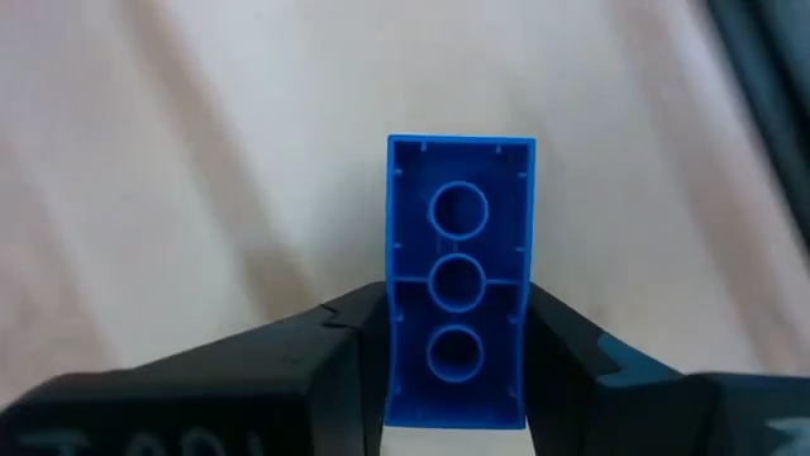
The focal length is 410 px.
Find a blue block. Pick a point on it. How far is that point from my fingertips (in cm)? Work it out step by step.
Where the fingertips would meet: pixel (447, 303), depth ~ 11.0 cm
Blue block: pixel (460, 203), depth ~ 8.5 cm
Forward = object depth - fingertip depth = 8.5 - 11.0 = -2.5 cm
Right of the fingertips ~ 0.0 cm
Down from the fingertips ~ -2.5 cm
Total distance = sqrt(forward**2 + right**2 + down**2) = sqrt((-2.5)**2 + 0.0**2 + (-2.5)**2) = 3.5 cm
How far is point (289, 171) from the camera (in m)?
0.109
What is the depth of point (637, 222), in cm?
10.6
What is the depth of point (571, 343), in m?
0.069
